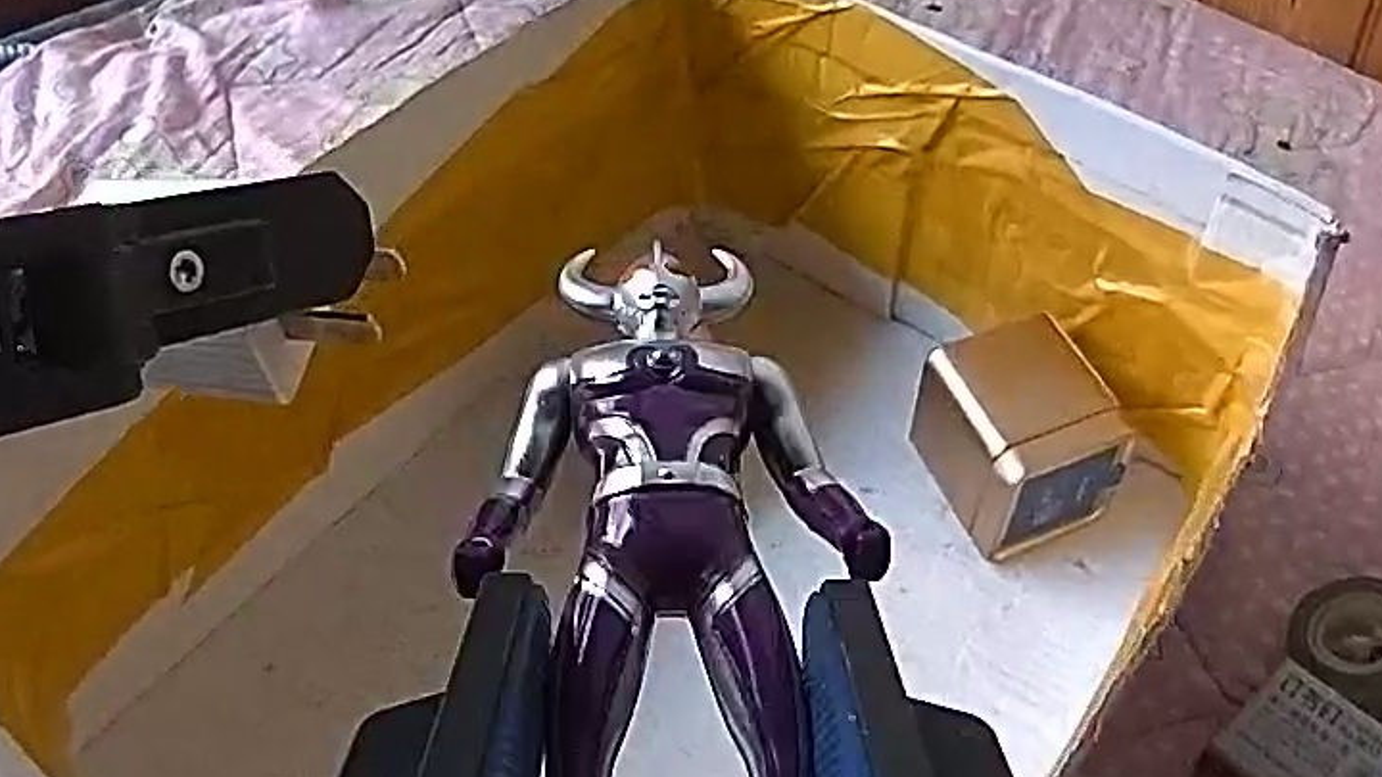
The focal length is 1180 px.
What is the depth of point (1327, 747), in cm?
27.2
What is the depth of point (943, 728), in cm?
9.4
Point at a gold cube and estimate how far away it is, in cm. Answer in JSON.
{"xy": [1018, 428], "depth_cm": 32.2}
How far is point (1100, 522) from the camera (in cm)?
35.2
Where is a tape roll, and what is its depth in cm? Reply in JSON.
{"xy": [1359, 635], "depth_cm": 30.3}
